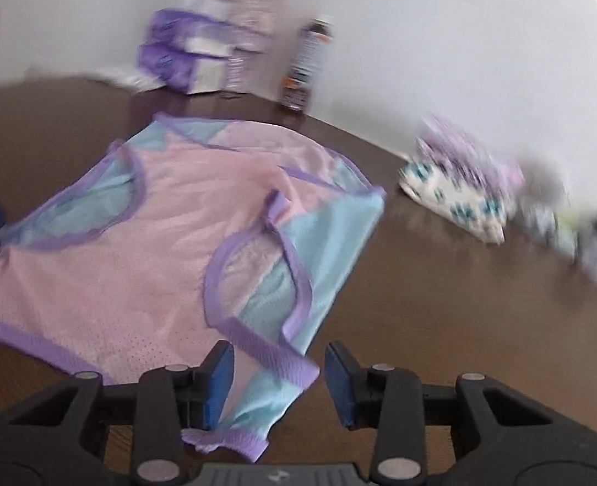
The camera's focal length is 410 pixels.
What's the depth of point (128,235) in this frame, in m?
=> roughly 0.273 meters
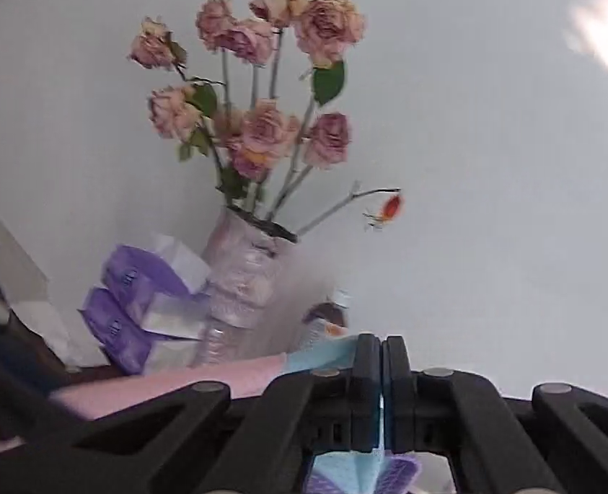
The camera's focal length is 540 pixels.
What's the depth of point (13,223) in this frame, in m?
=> roughly 1.250 meters
